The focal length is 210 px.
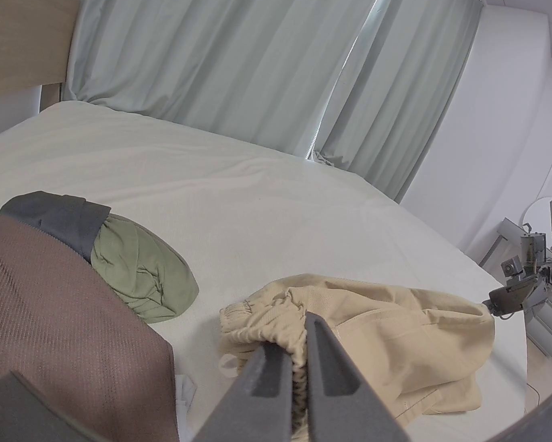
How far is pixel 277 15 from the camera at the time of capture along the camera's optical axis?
0.761m

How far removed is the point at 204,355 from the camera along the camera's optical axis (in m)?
0.180

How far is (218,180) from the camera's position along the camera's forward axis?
1.707ft

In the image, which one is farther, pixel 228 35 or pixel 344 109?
pixel 344 109

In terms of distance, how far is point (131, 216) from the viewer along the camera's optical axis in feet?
0.964

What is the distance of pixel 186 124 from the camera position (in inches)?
37.96

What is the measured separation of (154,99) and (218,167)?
602 millimetres

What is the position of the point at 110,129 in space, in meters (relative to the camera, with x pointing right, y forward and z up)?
(-0.537, 0.533, 0.278)

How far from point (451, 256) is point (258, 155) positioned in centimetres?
96.9

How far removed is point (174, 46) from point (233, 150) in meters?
0.578

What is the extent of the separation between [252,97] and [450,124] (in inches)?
77.44

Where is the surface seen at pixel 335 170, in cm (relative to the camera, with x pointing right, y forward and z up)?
(41.9, 139.9, 35.3)

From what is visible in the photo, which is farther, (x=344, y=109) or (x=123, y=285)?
(x=344, y=109)

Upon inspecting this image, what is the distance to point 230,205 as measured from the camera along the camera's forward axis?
1.449 ft

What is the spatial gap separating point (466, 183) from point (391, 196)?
2.542 ft

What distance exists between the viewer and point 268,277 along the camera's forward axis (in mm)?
306

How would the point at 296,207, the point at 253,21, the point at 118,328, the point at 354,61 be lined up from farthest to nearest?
the point at 354,61, the point at 253,21, the point at 296,207, the point at 118,328

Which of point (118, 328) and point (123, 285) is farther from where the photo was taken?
point (123, 285)

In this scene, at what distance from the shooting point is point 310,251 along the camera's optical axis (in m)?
0.403

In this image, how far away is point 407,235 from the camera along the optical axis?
0.727 meters

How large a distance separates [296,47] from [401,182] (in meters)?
1.637

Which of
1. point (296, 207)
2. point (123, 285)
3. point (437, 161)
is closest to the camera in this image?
point (123, 285)

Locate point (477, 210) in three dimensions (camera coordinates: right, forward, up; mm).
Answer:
(1889, 1437, 65)
